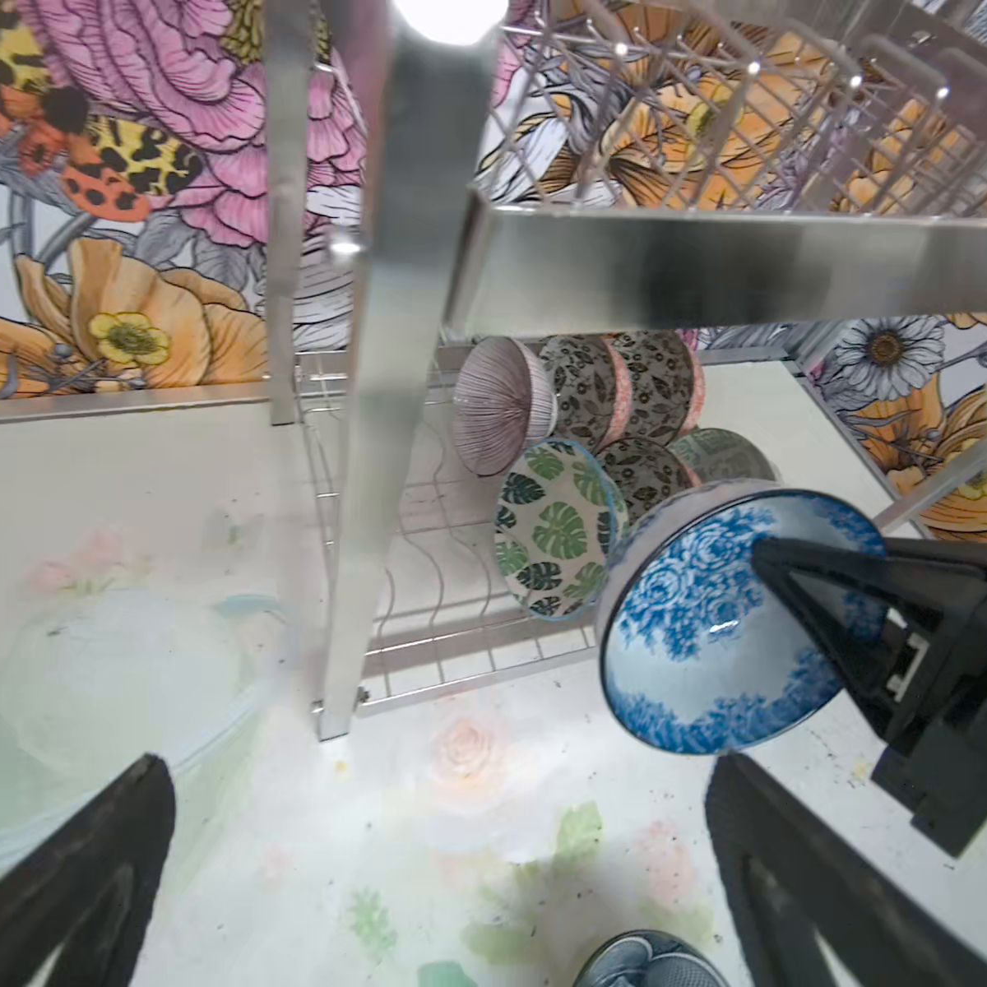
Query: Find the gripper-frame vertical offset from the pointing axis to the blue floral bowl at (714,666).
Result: down 0.099 m
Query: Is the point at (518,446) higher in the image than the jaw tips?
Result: yes
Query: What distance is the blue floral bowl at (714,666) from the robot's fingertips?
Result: 0.204 m
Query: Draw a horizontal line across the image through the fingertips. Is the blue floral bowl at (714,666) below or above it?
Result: above
